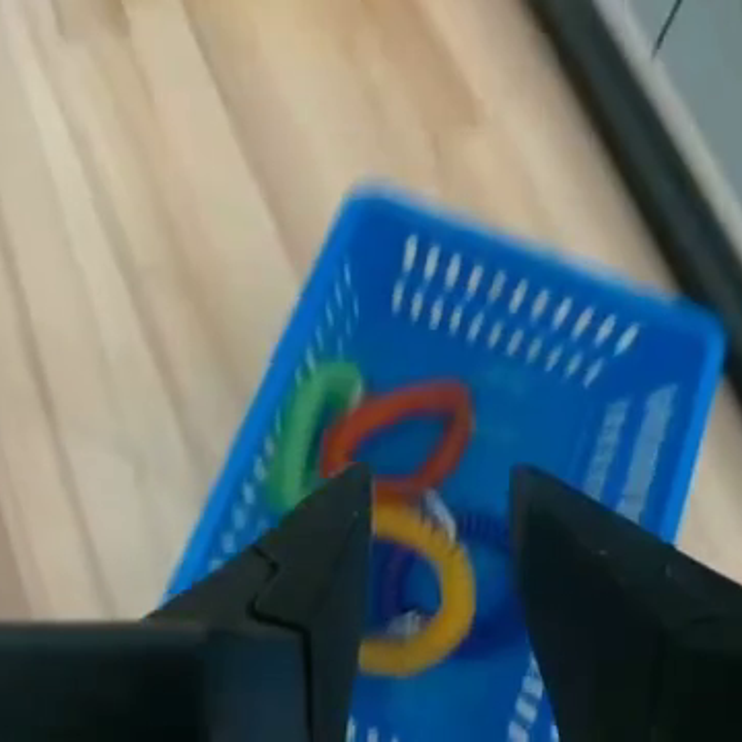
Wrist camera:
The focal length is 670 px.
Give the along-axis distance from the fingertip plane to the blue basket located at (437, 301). around 11.9 centimeters
